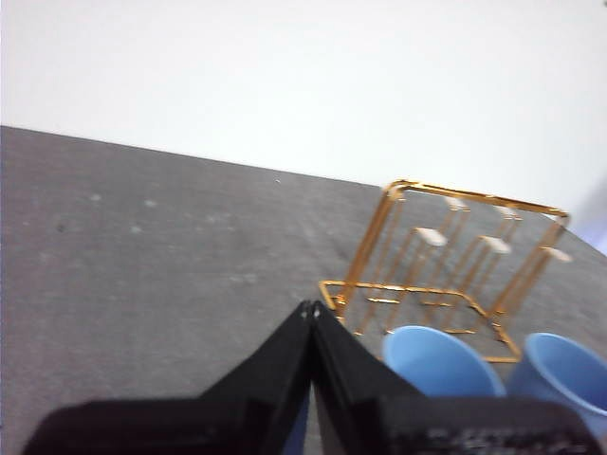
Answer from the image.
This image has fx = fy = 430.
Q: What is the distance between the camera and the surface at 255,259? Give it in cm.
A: Estimated at 54.5 cm.
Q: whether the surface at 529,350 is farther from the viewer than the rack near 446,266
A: No.
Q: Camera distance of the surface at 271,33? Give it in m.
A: 0.697 m or so.
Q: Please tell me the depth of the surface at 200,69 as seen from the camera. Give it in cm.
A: About 69.6 cm from the camera.
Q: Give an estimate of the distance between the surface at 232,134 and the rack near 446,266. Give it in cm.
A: Estimated: 43.1 cm.
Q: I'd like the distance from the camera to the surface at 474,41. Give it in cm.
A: Maybe 80.0 cm.
